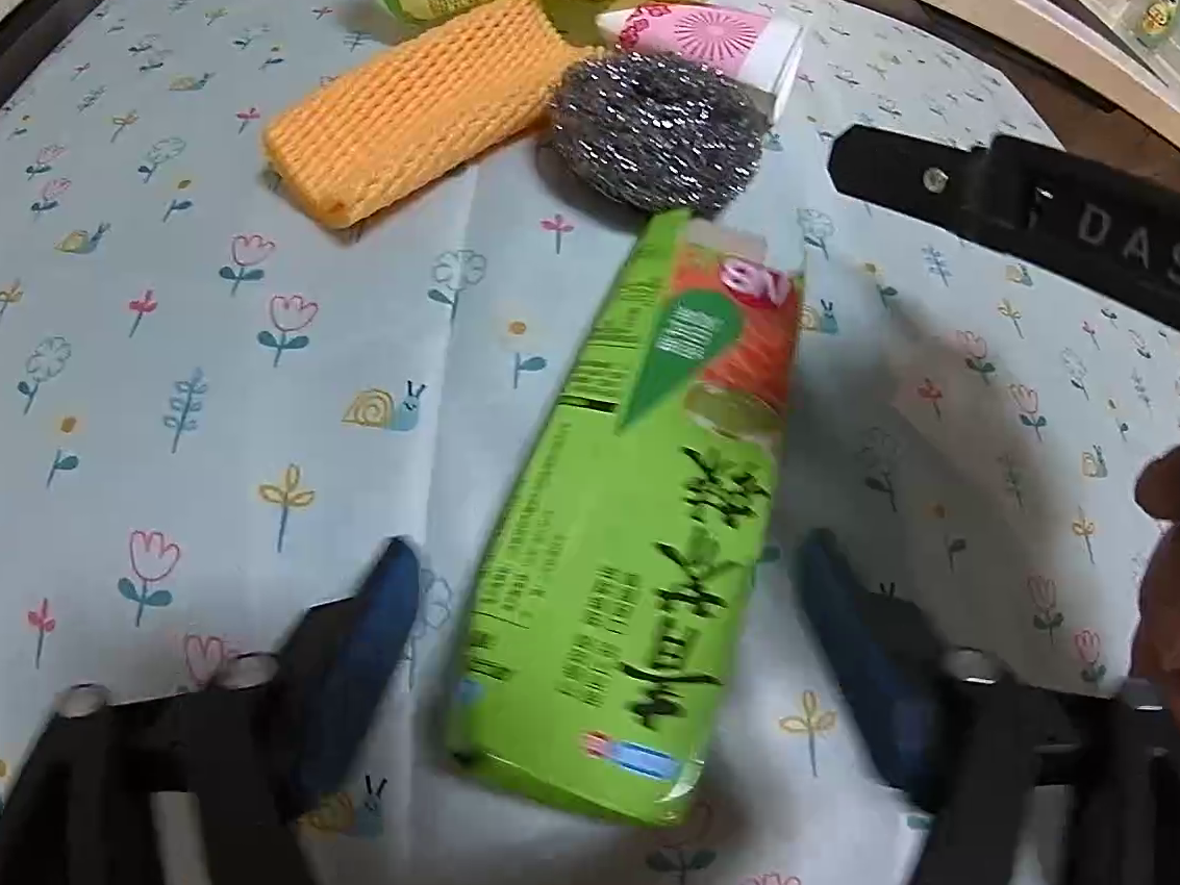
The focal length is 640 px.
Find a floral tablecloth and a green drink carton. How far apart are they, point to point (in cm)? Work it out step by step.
Floral tablecloth: pixel (84, 319), depth ≈ 14.9 cm
Green drink carton: pixel (626, 506), depth ≈ 13.0 cm
Difference in the image plane ≈ 17.1 cm
Depth difference = 14.9 - 13.0 = 1.9 cm
Total distance = √(difference in the image plane² + depth difference²) = √(17.1² + 1.9²) = 17.2 cm
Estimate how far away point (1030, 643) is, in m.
0.15
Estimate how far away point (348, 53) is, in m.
0.24
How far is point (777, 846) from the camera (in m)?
0.11
